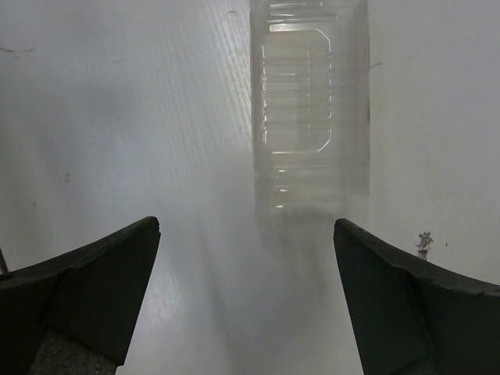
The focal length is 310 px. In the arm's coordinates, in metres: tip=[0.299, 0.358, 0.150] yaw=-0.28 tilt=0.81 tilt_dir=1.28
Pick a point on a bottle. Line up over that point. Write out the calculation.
Bottle: at (311, 158)
Where the gripper would land: (249, 198)
Offset right in the picture ≈ 0.055 m
Offset up in the picture ≈ 0.036 m
Picture right, in the arm's axes = (cos(yaw), sin(yaw)) = (cos(-0.28), sin(-0.28)) = (0.961, -0.276)
Picture up, in the arm's axes = (-sin(yaw), cos(yaw)) = (0.276, 0.961)
Move = offset right × picture right + offset up × picture up = 0.055 × (0.961, -0.276) + 0.036 × (0.276, 0.961) = (0.063, 0.019) m
Target = tip + move = (0.299, 0.358) + (0.063, 0.019) = (0.362, 0.377) m
Distance to move = √(0.063² + 0.019²) = 0.066 m
Already lined up (within 0.02 m)? 0.066 ≥ 0.02, so no
